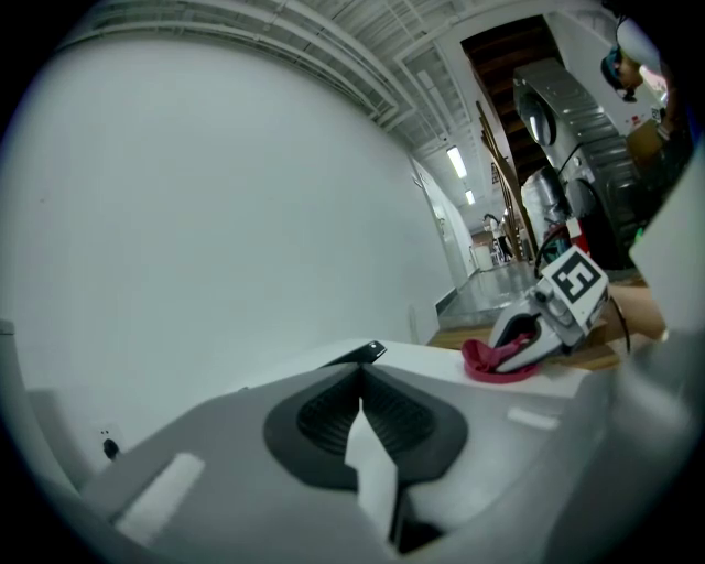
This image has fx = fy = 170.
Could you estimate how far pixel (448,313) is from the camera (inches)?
49.3
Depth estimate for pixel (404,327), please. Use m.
0.865
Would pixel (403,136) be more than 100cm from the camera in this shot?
Yes.
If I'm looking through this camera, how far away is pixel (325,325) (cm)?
53.2
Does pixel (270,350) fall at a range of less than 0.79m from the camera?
Yes.
